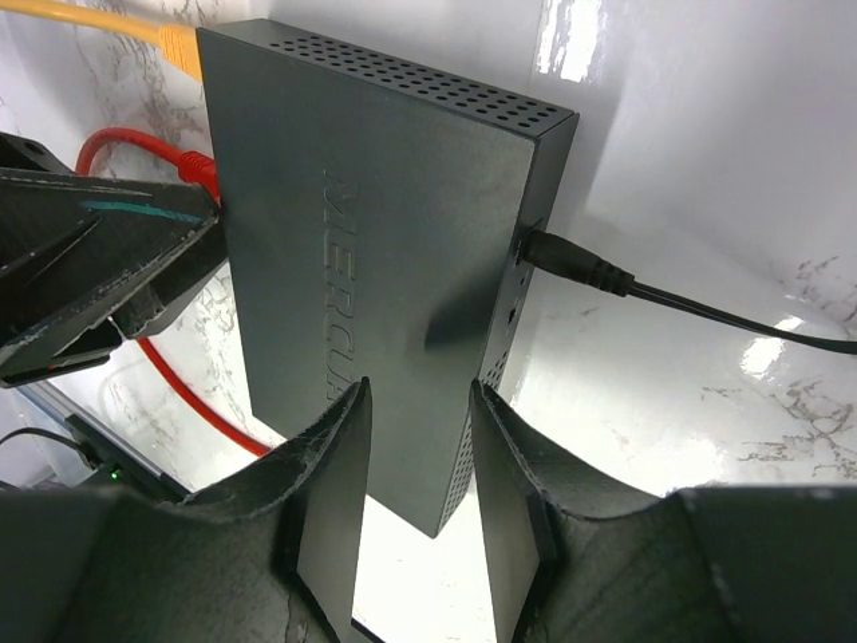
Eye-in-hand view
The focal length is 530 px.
Query: My fingers vs the black power lead located at column 552, row 253: how far apart, left to right (centimeters)? No need to be exact. Reply in plain English.
Result: Maybe 3 centimeters right.
Query: how far is the black power lead located at column 552, row 253 in front of gripper along the direction its pointing
In centimeters, please. No need to be exact. Reply in plain English.
Result: Estimated 1 centimeter.
